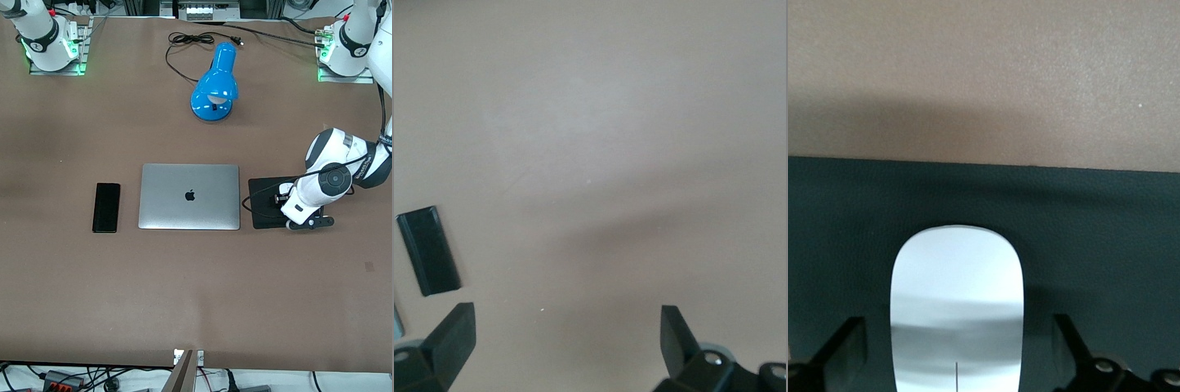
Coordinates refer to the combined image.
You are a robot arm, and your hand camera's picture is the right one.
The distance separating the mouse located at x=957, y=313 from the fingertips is 0.8 in.
